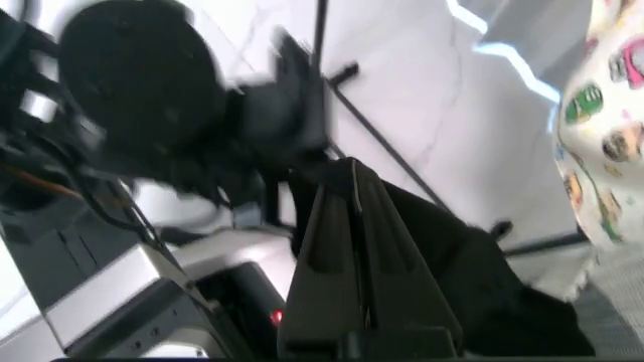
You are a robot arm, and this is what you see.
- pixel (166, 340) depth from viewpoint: 39.6 cm
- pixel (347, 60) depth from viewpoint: 115.7 cm
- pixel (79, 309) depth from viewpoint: 38.2 cm
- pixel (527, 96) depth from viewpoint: 115.6 cm
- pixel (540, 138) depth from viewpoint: 110.6 cm
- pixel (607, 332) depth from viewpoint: 68.7 cm
